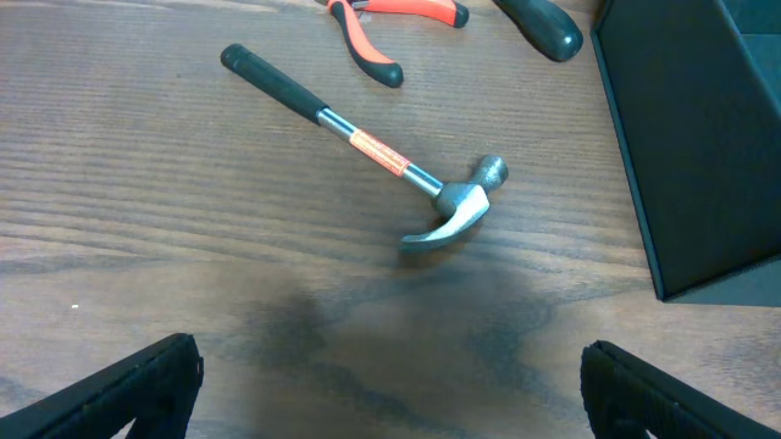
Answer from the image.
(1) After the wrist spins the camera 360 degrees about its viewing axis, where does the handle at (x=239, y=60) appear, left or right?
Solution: left
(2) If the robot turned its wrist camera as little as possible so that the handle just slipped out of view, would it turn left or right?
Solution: right
